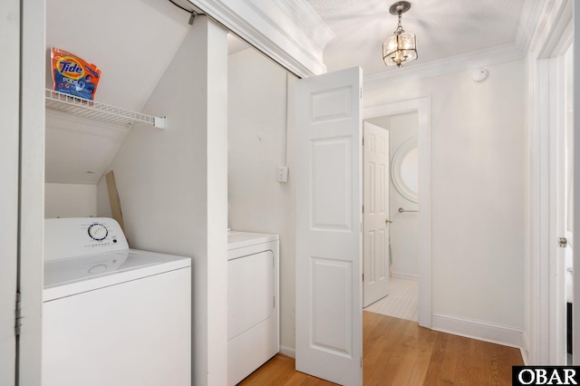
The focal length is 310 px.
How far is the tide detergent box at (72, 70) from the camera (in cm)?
129.9
